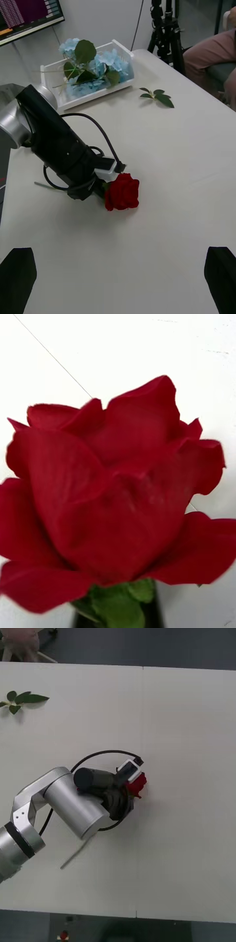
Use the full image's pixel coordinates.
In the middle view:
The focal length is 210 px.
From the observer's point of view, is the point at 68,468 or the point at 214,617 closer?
the point at 68,468

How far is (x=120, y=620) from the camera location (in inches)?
2.98

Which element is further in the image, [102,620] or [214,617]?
[214,617]

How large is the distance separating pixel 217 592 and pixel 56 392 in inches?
5.52

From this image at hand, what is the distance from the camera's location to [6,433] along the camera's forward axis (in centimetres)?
11.5

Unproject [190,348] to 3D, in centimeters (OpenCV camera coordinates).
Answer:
(4.3, -7.3, 12.1)

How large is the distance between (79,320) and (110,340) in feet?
0.074

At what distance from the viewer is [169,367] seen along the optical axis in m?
0.120

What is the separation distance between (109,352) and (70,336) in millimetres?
25

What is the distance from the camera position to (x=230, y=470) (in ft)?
0.371

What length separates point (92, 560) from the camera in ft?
0.225

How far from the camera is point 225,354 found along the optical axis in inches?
4.75

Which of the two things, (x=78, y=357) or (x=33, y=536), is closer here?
(x=33, y=536)

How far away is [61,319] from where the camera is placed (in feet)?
0.403

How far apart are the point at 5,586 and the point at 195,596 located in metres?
0.092

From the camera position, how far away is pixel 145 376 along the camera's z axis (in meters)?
0.119

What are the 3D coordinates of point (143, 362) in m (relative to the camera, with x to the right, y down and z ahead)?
(0.015, -0.064, 0.120)
